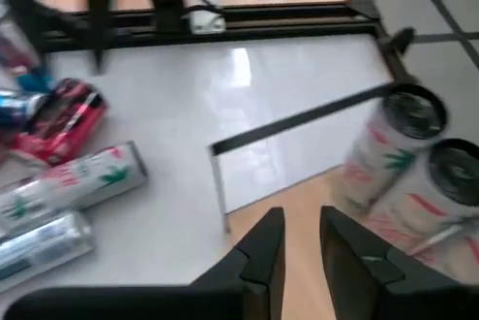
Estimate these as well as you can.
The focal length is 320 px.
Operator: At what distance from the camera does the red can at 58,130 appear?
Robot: 14.7 in
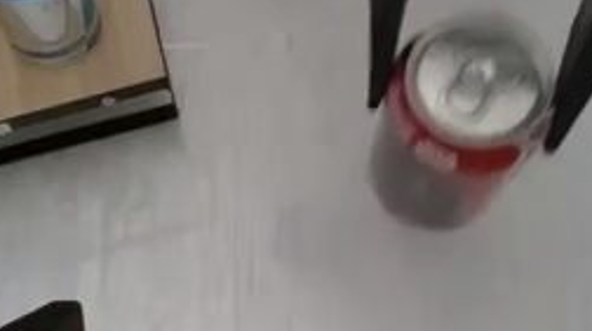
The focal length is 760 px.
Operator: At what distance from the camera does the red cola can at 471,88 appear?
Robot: 11.1 in
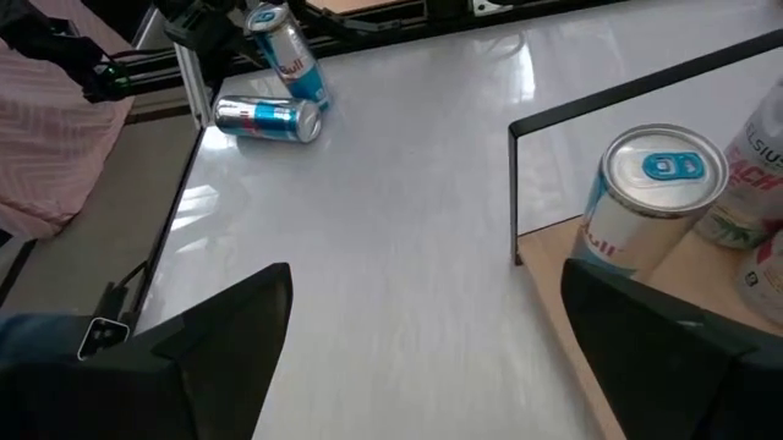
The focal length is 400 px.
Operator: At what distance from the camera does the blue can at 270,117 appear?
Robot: 18.9 in
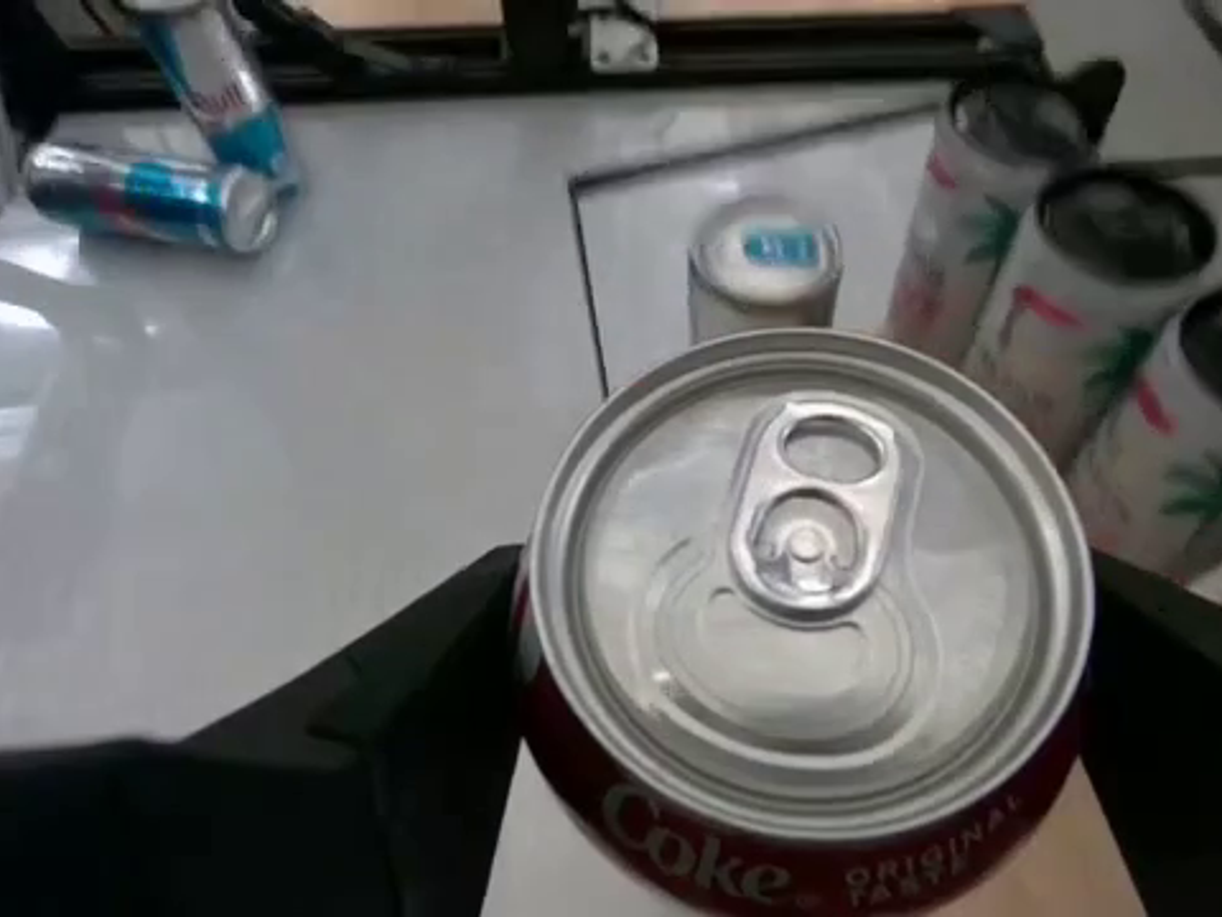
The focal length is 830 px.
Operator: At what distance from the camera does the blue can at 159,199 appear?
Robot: 19.3 in
